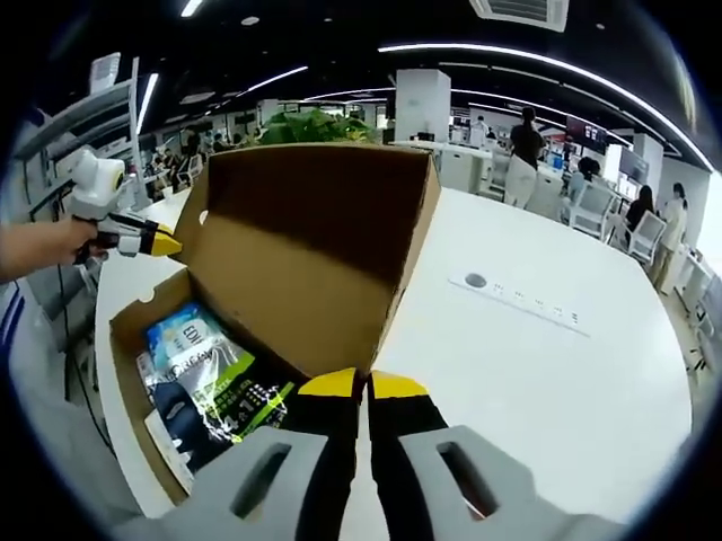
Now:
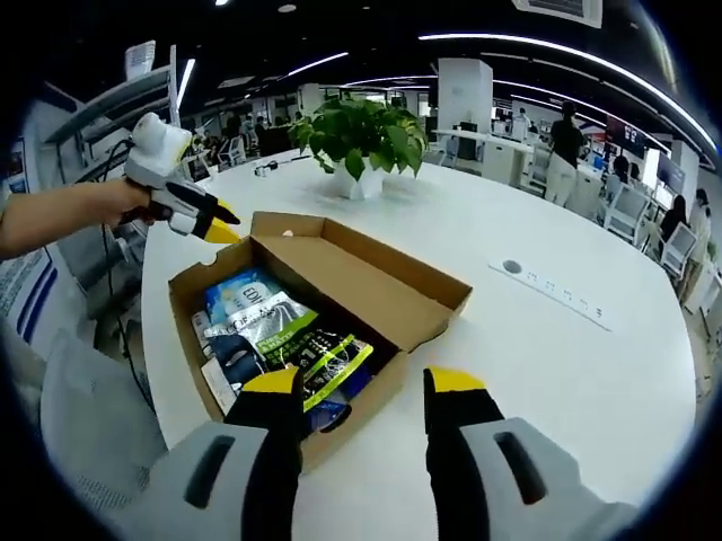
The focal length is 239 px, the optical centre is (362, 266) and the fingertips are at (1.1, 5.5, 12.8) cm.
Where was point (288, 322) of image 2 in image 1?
[225, 368]
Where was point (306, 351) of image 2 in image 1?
[244, 403]
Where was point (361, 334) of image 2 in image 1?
[298, 381]
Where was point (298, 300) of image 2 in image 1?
[235, 341]
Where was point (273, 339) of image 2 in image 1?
[210, 389]
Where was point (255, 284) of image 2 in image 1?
[195, 321]
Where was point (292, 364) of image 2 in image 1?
[231, 418]
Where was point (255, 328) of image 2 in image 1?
[193, 375]
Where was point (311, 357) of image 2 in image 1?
[250, 410]
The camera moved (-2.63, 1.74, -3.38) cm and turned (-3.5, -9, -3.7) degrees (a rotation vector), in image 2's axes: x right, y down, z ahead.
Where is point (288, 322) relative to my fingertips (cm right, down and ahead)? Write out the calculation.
In image 1: (225, 368)
Lens distortion: too large to triangulate
Estimated depth ≈ 24.1 cm
Right of the camera ≈ -7.9 cm
Down from the camera ≈ 6.0 cm
Offset = (right, down, depth) - fingertips = (-7.9, 6.0, 24.1) - (1.1, 5.5, 12.8) = (-9.0, 0.5, 11.3) cm
If I closed now, would that point be between the fingertips? no
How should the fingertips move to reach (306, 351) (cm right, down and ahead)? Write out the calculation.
In image 1: (244, 403)
Lens distortion: too large to triangulate
Estimated depth ≈ 20.4 cm
Right of the camera ≈ -5.1 cm
Down from the camera ≈ 7.8 cm
Offset = (right, down, depth) - fingertips = (-5.1, 7.8, 20.4) - (1.1, 5.5, 12.8) = (-6.2, 2.3, 7.6) cm
If I closed now, would that point be between the fingertips? no
